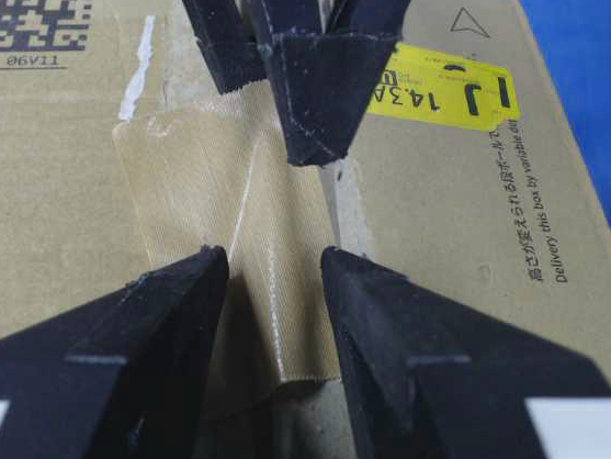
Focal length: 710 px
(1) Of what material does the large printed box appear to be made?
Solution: Cardboard
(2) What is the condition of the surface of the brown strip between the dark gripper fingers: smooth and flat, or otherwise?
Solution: Creased and raised
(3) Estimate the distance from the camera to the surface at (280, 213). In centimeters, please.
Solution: 17.7
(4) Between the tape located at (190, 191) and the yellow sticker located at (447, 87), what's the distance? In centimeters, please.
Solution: 9.4
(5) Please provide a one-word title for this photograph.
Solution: Packaging
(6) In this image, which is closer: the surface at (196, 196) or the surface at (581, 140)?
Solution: surface at (196, 196)
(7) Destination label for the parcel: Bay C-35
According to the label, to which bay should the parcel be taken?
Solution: Bay C-35
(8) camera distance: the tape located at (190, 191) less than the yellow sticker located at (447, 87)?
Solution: Yes.
